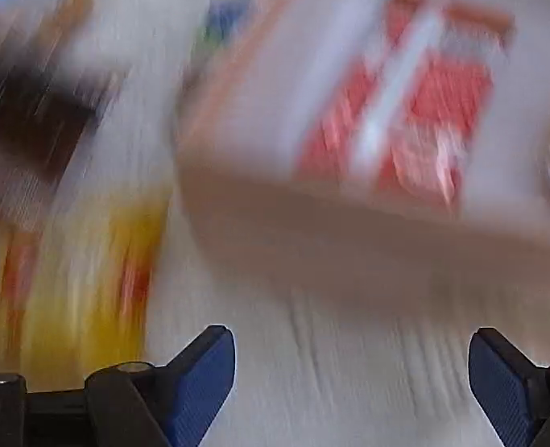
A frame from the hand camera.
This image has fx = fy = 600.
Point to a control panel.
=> This photo doesn't show any control panel.
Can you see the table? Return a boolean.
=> True
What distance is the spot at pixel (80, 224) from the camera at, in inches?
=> 9.2 inches.
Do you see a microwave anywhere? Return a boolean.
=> False
